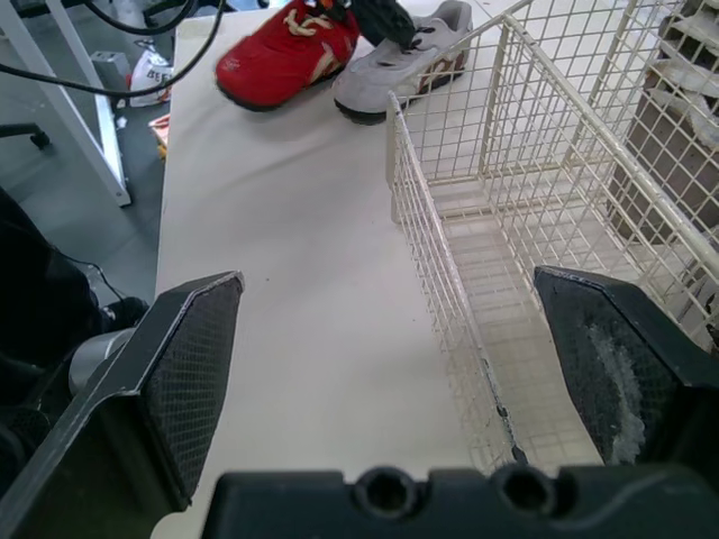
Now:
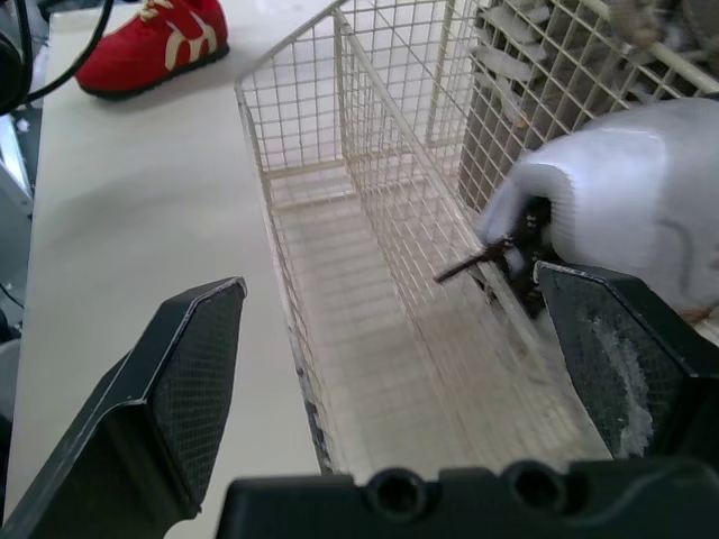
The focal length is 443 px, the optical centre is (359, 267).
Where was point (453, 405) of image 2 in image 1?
hidden
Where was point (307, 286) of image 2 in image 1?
[445, 302]
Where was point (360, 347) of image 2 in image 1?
[502, 370]
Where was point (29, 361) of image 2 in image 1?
hidden
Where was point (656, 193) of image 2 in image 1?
out of view
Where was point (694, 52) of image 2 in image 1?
out of view
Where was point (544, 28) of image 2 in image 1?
out of view
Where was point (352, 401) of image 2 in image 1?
[497, 426]
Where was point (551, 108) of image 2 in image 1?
out of view
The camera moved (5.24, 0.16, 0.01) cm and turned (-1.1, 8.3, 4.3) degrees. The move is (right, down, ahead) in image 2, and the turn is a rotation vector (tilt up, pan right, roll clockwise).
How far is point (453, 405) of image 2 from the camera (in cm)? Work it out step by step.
Match in image 1: hidden, so can't triangulate
Depth by eye ≈ 26.0 cm
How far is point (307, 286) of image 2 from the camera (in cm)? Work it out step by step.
Match in image 1: (445, 302)
Lens distortion: small
Without the rotation = (445, 302) rotated by (1.1, -8.3, -4.3) degrees = (382, 289)
Parallax in x = 382 − 307 = 75 px
Pixels from centre = 382 − 359 = 23 px
Depth = (focal length × move right − pixels from centre × move ahead) ÷ parallax = (443 × 5.24 − 23 × 0.01) ÷ 75 = (2321.32 − 0.23) ÷ 75 = 2321.09 ÷ 75 = 30.9 cm
